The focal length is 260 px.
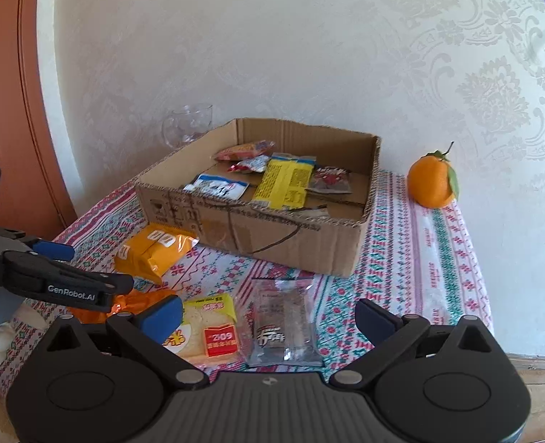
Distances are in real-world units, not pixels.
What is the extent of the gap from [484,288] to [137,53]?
0.776 metres

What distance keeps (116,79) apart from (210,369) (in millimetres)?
701

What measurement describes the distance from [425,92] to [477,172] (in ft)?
0.578

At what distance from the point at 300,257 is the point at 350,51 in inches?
13.91

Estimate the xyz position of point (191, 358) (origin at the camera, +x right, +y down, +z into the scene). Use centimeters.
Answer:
(-5.7, 9.5, 16.3)

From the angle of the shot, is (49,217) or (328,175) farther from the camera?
(49,217)

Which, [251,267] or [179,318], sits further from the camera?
[251,267]

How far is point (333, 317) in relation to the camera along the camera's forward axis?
0.717ft

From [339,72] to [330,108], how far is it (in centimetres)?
6.9

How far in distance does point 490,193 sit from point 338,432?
1.795 feet

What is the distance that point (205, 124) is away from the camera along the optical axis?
18.35 inches

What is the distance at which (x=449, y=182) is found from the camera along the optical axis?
12.77 inches

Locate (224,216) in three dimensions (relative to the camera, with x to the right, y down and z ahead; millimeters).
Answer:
(-45, -4, 246)

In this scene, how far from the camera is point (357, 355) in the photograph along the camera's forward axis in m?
0.186

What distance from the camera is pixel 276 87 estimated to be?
0.444 metres

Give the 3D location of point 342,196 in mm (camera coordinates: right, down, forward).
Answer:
(89, -32, 330)

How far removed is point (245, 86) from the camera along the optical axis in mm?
461

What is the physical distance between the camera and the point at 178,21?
41.3 cm

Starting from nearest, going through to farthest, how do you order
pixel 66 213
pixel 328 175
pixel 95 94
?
pixel 328 175 → pixel 95 94 → pixel 66 213

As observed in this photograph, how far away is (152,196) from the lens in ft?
0.884

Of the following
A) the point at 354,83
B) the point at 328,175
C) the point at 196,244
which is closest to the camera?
the point at 196,244

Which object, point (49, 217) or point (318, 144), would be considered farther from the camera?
point (49, 217)

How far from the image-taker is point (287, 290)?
0.737 feet
